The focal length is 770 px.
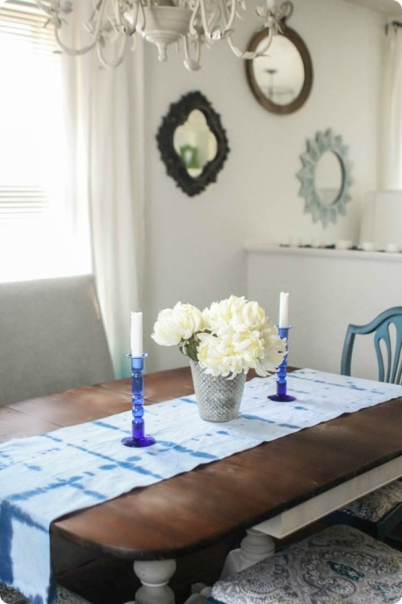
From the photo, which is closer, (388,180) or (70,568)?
(70,568)

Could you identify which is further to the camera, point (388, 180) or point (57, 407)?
point (388, 180)

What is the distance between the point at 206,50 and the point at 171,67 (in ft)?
1.06

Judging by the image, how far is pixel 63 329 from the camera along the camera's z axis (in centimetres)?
283

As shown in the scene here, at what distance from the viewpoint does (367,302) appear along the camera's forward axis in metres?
3.93

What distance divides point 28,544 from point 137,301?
2281 mm

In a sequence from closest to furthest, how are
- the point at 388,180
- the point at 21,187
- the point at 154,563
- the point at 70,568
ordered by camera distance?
the point at 154,563 → the point at 70,568 → the point at 21,187 → the point at 388,180

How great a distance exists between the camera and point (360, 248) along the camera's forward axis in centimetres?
414

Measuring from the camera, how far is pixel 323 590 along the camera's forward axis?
5.41ft

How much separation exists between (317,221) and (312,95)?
0.80 m

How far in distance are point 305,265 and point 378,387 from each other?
5.68 feet

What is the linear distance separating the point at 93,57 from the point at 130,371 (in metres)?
1.45

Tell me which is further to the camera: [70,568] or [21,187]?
[21,187]

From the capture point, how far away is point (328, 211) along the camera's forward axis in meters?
5.08

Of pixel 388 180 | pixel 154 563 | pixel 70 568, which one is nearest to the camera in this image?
pixel 154 563

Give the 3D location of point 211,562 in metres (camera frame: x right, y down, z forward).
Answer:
(0.04, 0.91, 2.68)

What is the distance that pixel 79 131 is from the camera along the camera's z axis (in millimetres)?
3432

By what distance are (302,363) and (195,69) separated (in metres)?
2.48

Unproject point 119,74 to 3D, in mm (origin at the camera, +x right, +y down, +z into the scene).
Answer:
(-376, -1052, 3545)

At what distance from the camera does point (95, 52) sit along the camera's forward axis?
135 inches

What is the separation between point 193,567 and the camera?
263cm

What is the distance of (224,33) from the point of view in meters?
1.88

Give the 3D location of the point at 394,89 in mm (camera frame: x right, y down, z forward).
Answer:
(1360, -1488, 5379)
